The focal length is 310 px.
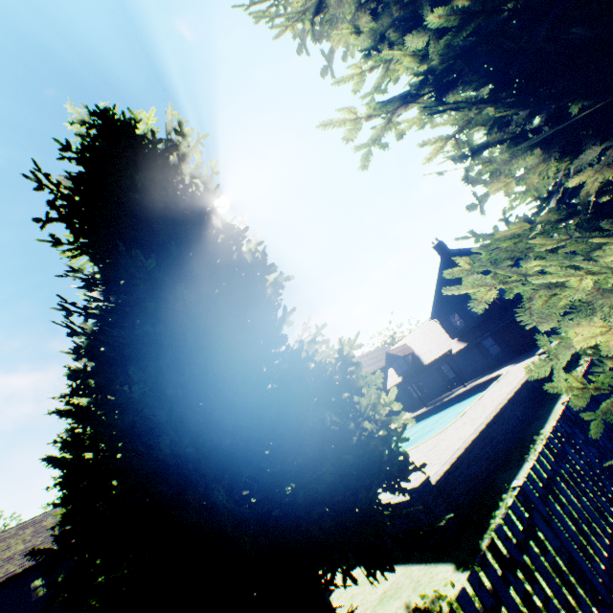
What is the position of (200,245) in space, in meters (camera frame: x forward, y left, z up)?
(5.43, 1.87, 1.08)

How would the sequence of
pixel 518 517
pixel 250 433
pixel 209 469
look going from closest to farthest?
pixel 518 517 < pixel 209 469 < pixel 250 433

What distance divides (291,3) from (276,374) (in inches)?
199

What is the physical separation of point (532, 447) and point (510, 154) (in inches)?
303

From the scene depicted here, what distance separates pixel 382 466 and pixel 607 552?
2.30 meters

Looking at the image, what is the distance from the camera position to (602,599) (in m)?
2.78

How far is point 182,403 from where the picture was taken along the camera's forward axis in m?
3.54

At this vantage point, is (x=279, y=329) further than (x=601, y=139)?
Yes

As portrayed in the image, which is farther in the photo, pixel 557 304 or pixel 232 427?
pixel 232 427

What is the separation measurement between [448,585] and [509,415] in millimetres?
5964

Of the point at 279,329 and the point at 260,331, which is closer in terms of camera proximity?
the point at 279,329

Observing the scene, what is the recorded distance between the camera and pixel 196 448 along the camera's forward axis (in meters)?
3.72

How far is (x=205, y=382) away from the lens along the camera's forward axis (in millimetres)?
4684

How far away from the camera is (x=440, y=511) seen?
19.6 ft

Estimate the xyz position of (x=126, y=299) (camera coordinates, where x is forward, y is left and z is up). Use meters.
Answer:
(5.00, 2.93, 0.12)

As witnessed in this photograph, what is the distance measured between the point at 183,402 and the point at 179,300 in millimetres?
1541

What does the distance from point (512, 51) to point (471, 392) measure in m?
27.0

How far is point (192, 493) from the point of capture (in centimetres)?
280

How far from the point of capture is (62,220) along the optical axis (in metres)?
5.46

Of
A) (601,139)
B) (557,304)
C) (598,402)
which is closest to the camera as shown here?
(557,304)

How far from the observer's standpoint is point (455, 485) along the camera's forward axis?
6617 mm

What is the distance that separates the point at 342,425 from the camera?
4.20 meters

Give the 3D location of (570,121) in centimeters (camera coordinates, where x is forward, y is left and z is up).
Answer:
(204, -176, 123)
